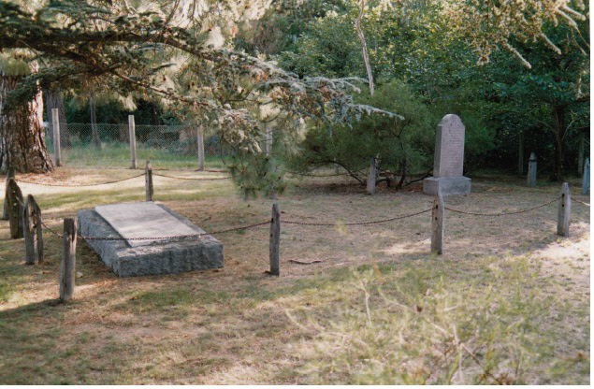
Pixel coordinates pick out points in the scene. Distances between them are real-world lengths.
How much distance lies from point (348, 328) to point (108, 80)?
7.43m

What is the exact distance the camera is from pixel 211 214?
11.9 m

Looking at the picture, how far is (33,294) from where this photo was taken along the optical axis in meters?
6.92

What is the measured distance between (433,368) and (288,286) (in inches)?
151

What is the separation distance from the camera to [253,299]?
6.65 m

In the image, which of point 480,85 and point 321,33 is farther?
point 321,33

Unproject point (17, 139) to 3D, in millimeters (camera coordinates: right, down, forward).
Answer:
(-7695, -1505, 16250)

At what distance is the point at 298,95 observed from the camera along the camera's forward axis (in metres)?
8.11

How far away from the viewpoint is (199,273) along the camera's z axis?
773 centimetres

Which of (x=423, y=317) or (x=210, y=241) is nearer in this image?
(x=423, y=317)

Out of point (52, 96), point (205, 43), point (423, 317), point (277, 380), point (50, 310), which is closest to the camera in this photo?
point (423, 317)

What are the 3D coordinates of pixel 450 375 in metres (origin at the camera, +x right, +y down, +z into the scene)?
(0.76, 0.90, 2.93)

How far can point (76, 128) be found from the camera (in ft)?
84.8

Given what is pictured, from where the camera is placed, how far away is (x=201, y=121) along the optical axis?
8648 mm

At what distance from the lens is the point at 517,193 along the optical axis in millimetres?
14812

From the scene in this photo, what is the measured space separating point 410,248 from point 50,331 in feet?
17.5

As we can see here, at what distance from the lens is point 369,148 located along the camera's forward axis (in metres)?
14.1

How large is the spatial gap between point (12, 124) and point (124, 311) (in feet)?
38.8

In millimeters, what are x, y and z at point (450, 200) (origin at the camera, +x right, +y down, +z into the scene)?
(3539, 140, 13625)

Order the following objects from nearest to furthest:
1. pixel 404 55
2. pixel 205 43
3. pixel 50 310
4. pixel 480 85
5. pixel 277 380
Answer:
pixel 277 380
pixel 50 310
pixel 205 43
pixel 480 85
pixel 404 55

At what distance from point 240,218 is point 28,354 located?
645cm

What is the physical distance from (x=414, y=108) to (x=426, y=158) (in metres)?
1.60

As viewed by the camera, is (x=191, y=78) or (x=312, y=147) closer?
(x=191, y=78)
